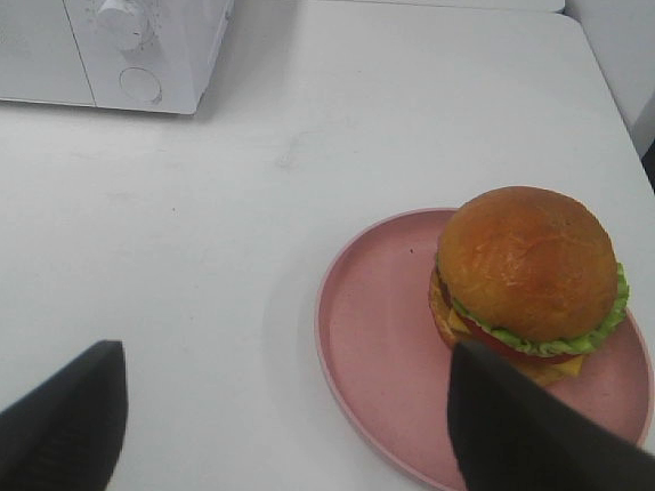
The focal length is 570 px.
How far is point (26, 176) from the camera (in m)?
0.49
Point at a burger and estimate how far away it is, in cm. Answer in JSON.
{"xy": [526, 282], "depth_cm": 30.5}
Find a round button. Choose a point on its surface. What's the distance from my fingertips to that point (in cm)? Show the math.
Where the fingertips would meet: at (291, 379), depth ≈ 12.0 cm
Round button: at (138, 82), depth ≈ 49.5 cm
Forward = object depth − fingertip depth = 49.5 − 12.0 = 37.5 cm
Right of the fingertips ≈ -13.1 cm
Down from the fingertips ≈ -16.0 cm
Distance = √(forward² + right² + down²) = √(37.5² + (-13.1)² + (-16.0)²) = 42.8 cm
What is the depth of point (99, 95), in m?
0.51
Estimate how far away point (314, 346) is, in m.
0.38
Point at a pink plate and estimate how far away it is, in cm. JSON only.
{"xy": [385, 356], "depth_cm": 37.1}
